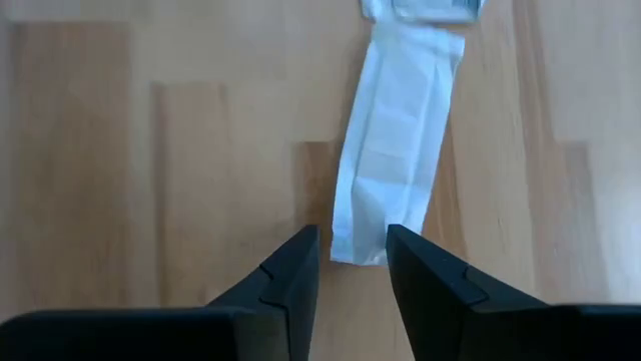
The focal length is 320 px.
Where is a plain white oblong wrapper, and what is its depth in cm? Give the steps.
Location: (404, 91)
Opposite edges: (365, 265), (419, 27)
Size in pixels = sqrt((419 - 365)^2 + (265 - 27)^2) = 244 px
Actual size ≈ 9.3 cm
Distance = focal length * actual size / size in pixels = 320 * 9.3 / 244 = 12.2 cm
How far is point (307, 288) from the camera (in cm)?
8.0
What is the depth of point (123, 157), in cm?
11.2
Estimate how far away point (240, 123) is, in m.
0.117
